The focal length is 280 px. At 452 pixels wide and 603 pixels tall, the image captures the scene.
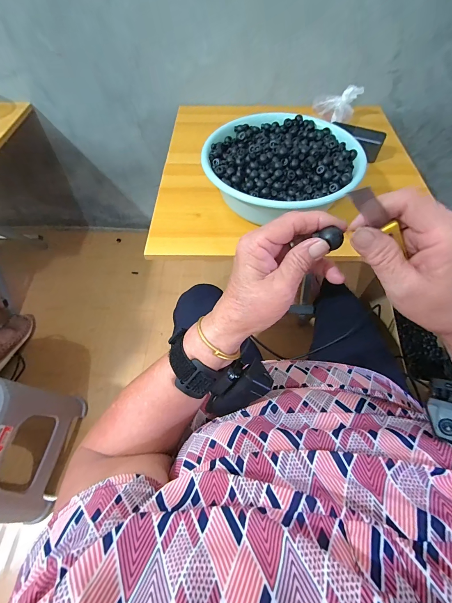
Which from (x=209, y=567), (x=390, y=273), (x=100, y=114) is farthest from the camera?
(x=100, y=114)

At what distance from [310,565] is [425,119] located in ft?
3.40

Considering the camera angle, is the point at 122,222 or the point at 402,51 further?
the point at 122,222

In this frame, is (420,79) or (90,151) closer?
(420,79)

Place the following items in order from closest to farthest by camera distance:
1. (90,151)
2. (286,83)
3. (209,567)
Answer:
(209,567)
(286,83)
(90,151)

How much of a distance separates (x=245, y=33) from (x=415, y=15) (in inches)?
14.88

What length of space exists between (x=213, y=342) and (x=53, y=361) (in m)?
0.88

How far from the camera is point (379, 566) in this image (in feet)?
0.44

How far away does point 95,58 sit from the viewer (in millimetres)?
714

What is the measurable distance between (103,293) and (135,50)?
0.73 meters

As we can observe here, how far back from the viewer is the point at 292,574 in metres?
0.13

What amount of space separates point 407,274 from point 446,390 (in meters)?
0.12

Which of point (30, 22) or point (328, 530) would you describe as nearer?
point (328, 530)

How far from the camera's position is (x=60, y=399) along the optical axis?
2.420 feet

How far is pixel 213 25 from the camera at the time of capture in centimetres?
66.3

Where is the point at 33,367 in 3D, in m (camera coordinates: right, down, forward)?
(-0.615, 0.211, 0.886)

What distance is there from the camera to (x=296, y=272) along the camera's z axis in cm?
20.8

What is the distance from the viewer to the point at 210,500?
0.17 m

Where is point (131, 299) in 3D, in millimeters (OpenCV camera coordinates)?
(-346, -9, 1016)

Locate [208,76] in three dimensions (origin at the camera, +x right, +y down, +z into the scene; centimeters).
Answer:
(-4.6, -60.8, 75.4)

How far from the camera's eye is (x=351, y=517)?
0.16 m

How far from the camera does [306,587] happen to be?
12.8 centimetres

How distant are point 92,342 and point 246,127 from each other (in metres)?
0.80
